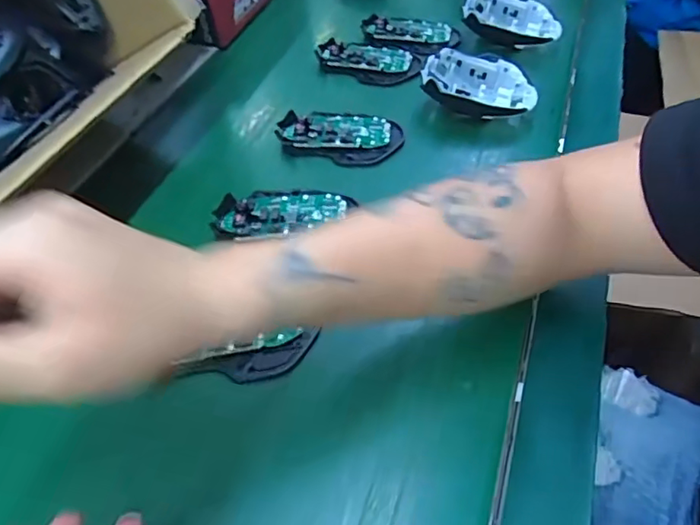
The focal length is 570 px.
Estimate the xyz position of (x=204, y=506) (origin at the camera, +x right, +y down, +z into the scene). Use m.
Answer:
(-0.084, 0.142, 0.364)

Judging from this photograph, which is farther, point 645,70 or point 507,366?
point 645,70

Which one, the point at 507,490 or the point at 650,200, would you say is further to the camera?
the point at 507,490

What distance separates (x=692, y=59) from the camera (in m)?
0.813

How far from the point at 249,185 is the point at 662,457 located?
42.3cm

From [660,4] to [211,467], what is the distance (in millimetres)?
1016

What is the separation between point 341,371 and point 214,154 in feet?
0.955

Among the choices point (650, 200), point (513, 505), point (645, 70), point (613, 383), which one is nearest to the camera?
point (650, 200)

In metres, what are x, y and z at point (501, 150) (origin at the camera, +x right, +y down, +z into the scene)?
(0.149, -0.110, 0.542)

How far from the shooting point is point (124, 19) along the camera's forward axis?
0.500 meters

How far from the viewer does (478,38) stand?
2.125ft

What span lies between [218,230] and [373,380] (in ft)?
0.586

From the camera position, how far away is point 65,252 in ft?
0.739

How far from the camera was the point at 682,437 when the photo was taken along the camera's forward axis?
1.546ft

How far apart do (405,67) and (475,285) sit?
0.373m

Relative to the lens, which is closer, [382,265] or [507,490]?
[382,265]

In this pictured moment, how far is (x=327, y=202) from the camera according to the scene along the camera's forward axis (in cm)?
48.5

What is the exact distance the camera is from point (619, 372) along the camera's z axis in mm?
526

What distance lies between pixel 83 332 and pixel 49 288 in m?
0.020

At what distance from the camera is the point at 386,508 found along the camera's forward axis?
34.2cm

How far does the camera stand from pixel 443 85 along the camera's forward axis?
1.865 feet

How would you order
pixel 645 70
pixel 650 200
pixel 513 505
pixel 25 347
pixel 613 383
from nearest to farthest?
pixel 25 347 < pixel 650 200 < pixel 513 505 < pixel 613 383 < pixel 645 70

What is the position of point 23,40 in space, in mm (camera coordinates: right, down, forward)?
(-262, -181, 485)
